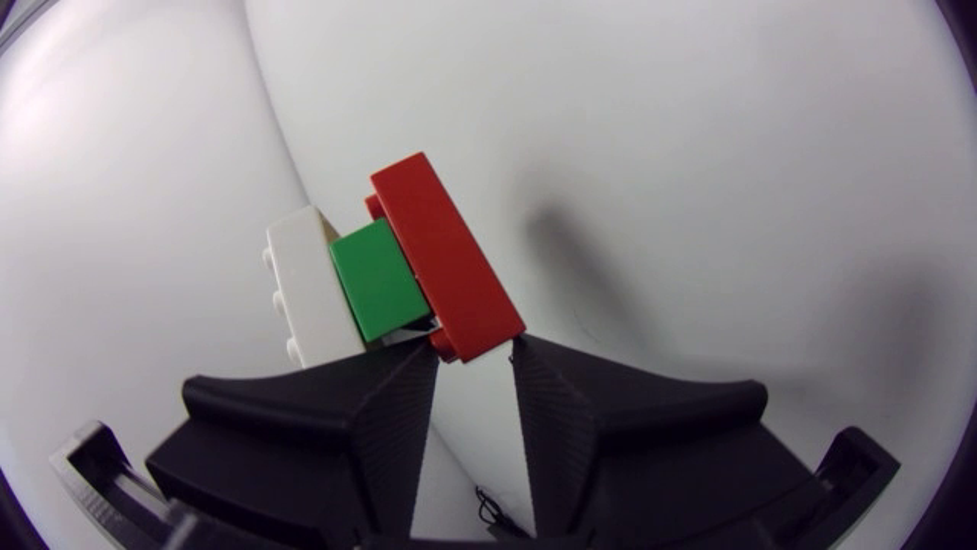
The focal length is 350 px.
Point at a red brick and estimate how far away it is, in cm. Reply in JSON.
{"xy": [444, 260], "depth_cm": 9.9}
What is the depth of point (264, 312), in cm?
55.8
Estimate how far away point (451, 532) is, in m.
0.65
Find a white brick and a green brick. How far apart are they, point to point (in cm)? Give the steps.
White brick: pixel (310, 283), depth ≈ 9.6 cm
Green brick: pixel (380, 280), depth ≈ 9.7 cm
Gap in the image plane ≈ 2.2 cm
Depth gap = 9.7 − 9.6 = 0.1 cm
Distance = √(gap in the image plane² + depth gap²) = √(2.2² + 0.1²) = 2.2 cm
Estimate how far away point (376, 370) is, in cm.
6.8
